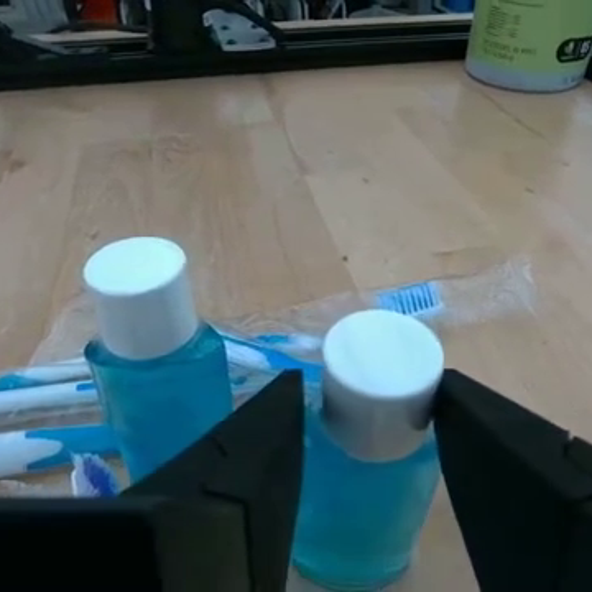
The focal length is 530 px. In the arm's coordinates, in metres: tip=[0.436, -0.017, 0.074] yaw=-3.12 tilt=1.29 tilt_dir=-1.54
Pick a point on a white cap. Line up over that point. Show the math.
White cap: at (382, 351)
Spot straight below the gripper: (367, 388)
Offset right in the picture ~ 0.002 m
Offset up in the picture ~ -0.004 m
Picture right, in the arm's axes = (cos(yaw), sin(yaw)) = (cos(-3.12), sin(-3.12)) = (-1.000, -0.022)
Picture up, in the arm's axes = (-sin(yaw), cos(yaw)) = (0.022, -1.000)
Move = offset right * picture right + offset up * picture up = 0.002 * (-1.000, -0.022) + (-0.004) * (0.022, -1.000) = (-0.002, 0.004) m
Target = tip + move = (0.436, -0.017) + (-0.002, 0.004) = (0.434, -0.013) m
Length of the move = sqrt((-0.002)**2 + 0.004**2) = 0.004 m
Lined up to begin with (within 0.02 m)? 0.004 < 0.02, so yes
